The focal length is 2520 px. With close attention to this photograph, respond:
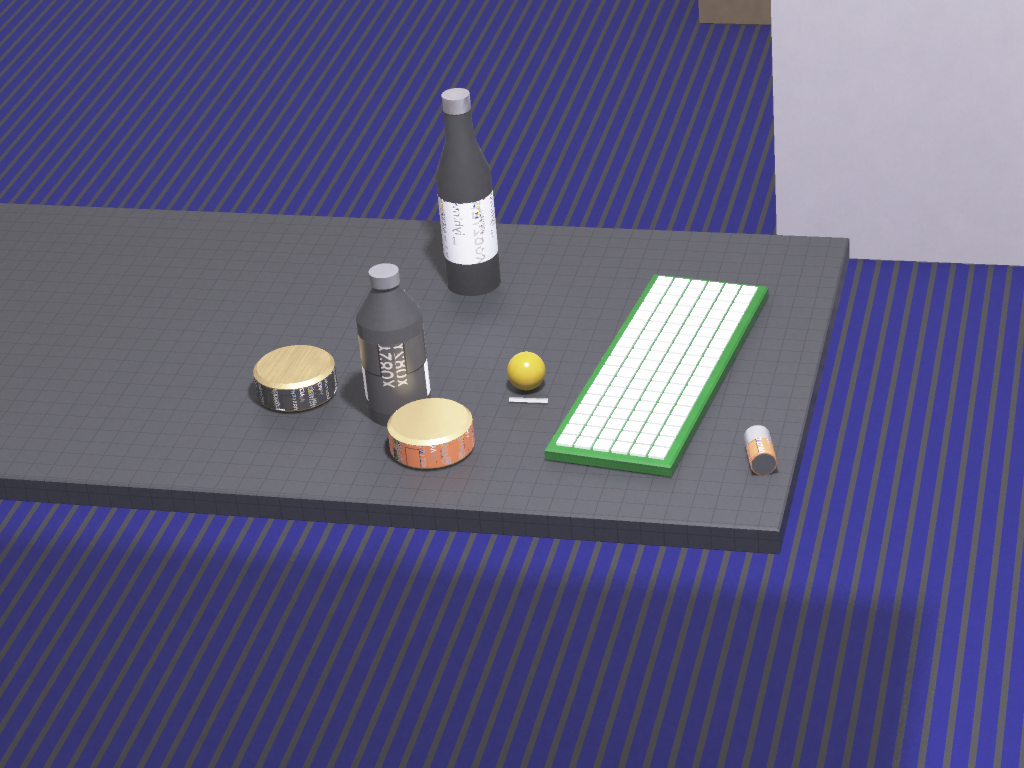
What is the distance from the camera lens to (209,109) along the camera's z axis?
5.45 metres

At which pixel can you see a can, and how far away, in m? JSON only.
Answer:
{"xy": [295, 378], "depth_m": 2.596}

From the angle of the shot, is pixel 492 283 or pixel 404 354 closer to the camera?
pixel 404 354

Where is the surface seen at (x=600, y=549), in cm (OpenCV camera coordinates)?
(13.9, 26.0, 396.4)

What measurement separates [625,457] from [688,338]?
0.23 metres

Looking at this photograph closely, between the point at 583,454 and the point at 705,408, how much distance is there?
0.484ft

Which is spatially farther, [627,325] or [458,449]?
[627,325]

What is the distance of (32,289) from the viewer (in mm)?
2875

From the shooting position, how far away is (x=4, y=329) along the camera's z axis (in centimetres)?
280.1

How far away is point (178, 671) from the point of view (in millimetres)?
3782

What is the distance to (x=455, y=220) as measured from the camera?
2736mm

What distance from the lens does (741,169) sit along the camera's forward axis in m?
5.02

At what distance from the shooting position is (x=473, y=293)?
2782 millimetres

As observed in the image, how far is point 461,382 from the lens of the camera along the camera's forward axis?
2631 mm

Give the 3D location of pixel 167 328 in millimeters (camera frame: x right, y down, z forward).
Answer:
(-379, -61, 2775)

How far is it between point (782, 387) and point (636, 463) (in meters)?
0.21

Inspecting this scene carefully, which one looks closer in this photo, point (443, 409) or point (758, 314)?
point (443, 409)

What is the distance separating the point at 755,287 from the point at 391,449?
0.47 metres
